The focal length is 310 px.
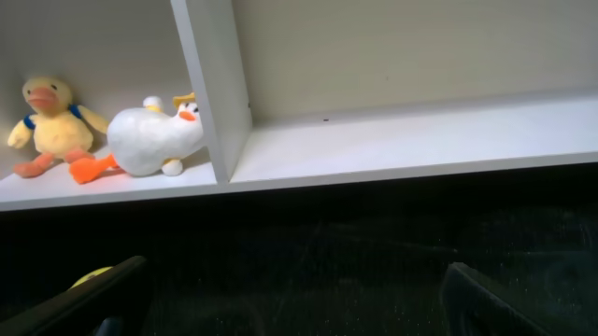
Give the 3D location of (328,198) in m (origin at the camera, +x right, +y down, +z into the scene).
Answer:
(0.044, 0.038, 0.429)

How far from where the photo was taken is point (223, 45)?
335 millimetres

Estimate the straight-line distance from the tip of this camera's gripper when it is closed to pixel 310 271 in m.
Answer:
0.227

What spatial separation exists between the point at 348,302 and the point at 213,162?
184 millimetres

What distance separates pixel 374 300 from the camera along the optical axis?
27.5 cm

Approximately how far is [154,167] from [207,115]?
4.14 inches

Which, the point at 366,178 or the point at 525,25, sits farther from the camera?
the point at 525,25

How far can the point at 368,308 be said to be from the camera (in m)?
0.268

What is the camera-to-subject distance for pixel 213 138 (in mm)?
289

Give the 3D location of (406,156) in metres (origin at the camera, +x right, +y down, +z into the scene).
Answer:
(0.115, -0.015, 0.320)

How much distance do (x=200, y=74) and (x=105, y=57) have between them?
0.813 feet

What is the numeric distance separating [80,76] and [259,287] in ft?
1.262

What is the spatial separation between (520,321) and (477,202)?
36.3 centimetres

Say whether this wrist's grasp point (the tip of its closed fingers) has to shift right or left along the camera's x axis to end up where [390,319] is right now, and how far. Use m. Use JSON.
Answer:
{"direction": "right", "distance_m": 0.078}

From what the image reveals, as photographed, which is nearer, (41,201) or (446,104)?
(41,201)

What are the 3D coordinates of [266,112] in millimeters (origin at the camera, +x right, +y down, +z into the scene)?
(-46, -89, 464)

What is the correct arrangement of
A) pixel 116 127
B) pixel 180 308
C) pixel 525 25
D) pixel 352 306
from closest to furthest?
1. pixel 352 306
2. pixel 180 308
3. pixel 116 127
4. pixel 525 25

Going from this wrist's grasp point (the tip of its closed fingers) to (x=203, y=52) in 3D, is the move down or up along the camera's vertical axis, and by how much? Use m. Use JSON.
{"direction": "up", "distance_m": 0.134}

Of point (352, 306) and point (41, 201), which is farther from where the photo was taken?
point (41, 201)

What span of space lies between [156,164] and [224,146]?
0.288 ft

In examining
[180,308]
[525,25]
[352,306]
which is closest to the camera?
[352,306]

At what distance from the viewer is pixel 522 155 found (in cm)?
29.4

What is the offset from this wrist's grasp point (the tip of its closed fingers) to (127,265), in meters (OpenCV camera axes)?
(-0.049, -0.003, -0.013)

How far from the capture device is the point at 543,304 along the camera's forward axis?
253mm

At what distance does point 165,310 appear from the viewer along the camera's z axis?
292 mm

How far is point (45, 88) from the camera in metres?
0.386

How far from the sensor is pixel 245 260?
339mm
